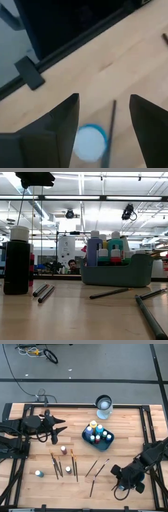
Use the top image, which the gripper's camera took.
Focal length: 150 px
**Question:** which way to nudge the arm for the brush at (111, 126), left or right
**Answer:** Right.

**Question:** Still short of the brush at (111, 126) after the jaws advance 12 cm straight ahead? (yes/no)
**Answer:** No.

